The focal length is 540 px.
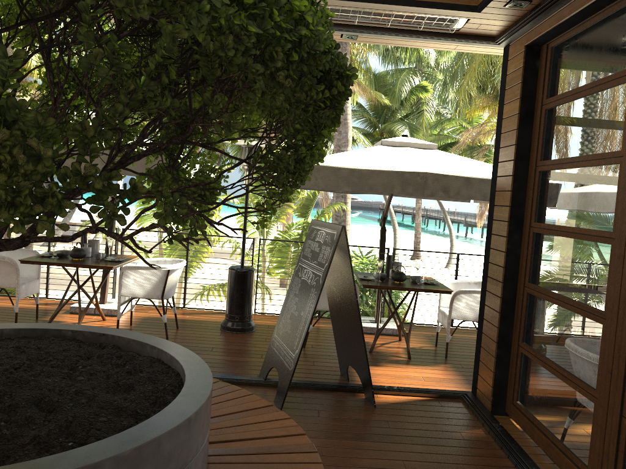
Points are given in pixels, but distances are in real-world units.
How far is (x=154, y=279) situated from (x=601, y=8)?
4.45 m

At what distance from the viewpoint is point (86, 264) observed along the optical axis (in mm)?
5325

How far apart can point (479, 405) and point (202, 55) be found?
4017 millimetres

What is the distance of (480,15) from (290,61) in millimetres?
3057

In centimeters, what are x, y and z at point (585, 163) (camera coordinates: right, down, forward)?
(168, -37, 333)

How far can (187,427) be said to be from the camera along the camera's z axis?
1760 mm

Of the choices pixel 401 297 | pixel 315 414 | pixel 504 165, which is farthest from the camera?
pixel 401 297

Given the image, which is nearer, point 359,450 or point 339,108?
point 339,108

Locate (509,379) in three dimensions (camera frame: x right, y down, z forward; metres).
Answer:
(1.52, 1.20, 4.18)

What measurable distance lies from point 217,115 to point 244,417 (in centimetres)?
143

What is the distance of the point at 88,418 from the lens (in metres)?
1.77

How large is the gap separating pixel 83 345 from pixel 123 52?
55.3 inches

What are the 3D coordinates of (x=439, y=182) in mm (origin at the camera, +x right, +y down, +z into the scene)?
(1104, -365, 4718)

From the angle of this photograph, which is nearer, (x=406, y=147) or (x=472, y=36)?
(x=472, y=36)

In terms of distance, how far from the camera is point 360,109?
35.1m

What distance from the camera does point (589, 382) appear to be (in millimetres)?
3128

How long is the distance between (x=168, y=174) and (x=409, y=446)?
3.02 metres

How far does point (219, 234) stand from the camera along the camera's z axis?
34.8 ft

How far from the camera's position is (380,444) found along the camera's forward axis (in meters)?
3.57

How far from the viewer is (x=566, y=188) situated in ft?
11.7

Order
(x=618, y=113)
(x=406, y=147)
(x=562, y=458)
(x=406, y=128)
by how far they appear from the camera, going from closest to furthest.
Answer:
(x=618, y=113) → (x=562, y=458) → (x=406, y=147) → (x=406, y=128)

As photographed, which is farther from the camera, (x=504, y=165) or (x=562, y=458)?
(x=504, y=165)

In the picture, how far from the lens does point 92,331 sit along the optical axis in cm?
267
